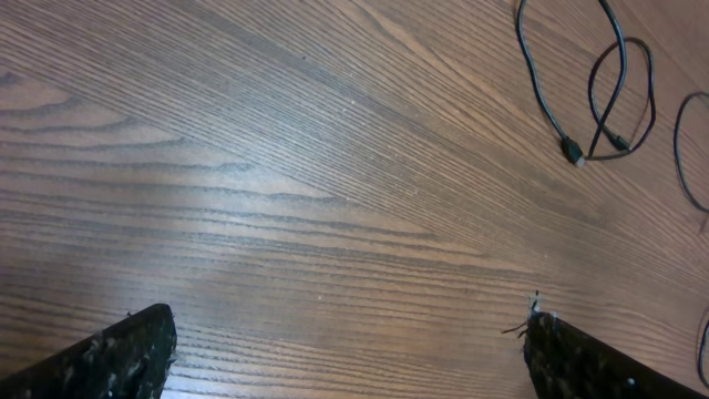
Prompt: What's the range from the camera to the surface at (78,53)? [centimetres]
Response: 21.9

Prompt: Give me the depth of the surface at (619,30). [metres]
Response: 0.461

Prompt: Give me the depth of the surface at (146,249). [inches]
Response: 9.3

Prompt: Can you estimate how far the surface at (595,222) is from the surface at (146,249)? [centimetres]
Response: 48.9

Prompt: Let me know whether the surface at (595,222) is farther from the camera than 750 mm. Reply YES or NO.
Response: NO.

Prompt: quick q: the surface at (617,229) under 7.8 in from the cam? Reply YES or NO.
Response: NO.

